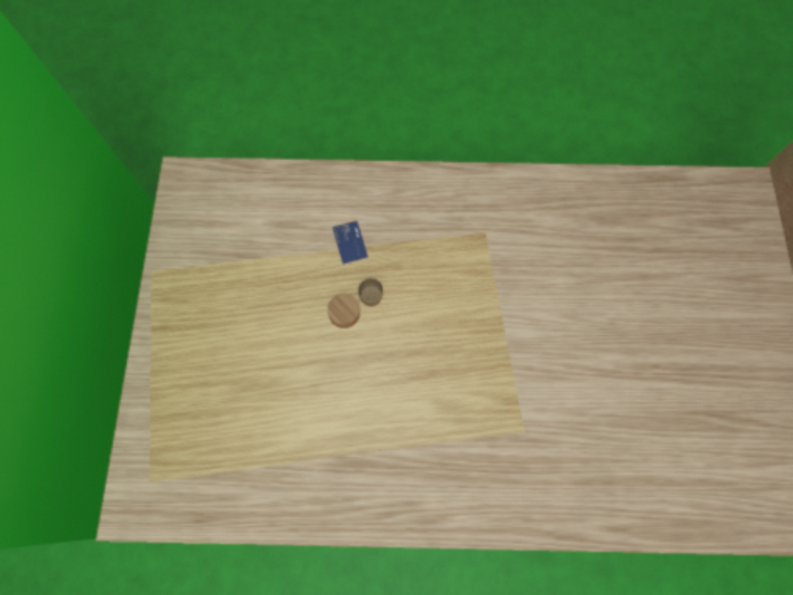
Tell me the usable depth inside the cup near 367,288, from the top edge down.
approximately 3.4 centimetres
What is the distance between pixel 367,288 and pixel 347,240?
approximately 11.3 centimetres
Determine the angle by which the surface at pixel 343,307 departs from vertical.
approximately 90°
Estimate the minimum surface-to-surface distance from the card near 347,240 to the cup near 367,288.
approximately 6.0 centimetres
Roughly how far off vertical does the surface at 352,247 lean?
approximately 90°
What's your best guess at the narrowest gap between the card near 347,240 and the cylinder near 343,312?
approximately 7.2 centimetres
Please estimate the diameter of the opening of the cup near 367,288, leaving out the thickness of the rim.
approximately 4.7 centimetres
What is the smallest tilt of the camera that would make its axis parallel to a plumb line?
approximately 19°
